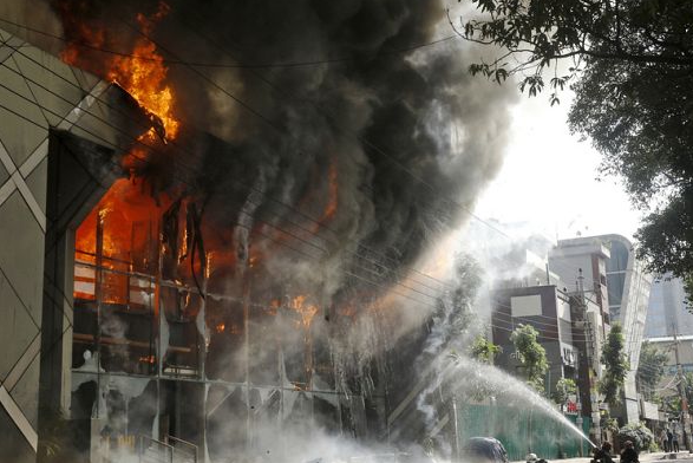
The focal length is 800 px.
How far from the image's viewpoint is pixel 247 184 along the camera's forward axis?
909 inches

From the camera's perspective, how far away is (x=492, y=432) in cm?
3806

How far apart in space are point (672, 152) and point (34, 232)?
1183cm

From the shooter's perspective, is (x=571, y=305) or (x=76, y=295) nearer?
(x=76, y=295)

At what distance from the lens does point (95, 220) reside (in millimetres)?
20342

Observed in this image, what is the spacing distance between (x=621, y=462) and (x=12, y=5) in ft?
65.2

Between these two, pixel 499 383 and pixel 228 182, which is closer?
pixel 228 182

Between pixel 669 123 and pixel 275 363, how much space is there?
51.1 feet

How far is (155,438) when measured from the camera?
19791mm

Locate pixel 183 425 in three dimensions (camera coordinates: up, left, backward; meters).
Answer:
(-5.22, 4.38, -21.46)

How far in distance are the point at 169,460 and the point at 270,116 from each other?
9.86 meters

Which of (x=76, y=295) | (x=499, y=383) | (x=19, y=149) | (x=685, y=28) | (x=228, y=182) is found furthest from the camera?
(x=499, y=383)

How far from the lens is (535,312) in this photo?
199 feet

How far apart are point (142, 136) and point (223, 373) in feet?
24.8

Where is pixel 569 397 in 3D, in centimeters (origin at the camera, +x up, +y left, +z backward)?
(-1214, -1630, -5926)

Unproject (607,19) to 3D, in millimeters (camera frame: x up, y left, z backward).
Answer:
(2354, -2896, -9041)

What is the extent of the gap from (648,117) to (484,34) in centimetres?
450

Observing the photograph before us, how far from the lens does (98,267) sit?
19.3 metres

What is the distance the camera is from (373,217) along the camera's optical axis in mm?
27135

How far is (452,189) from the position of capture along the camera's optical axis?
28.2 metres

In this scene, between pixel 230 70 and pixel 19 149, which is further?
pixel 230 70

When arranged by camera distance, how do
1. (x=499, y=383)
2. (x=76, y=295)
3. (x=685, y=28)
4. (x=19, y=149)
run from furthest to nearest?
(x=499, y=383) → (x=76, y=295) → (x=19, y=149) → (x=685, y=28)

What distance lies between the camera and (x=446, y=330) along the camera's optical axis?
32.3m
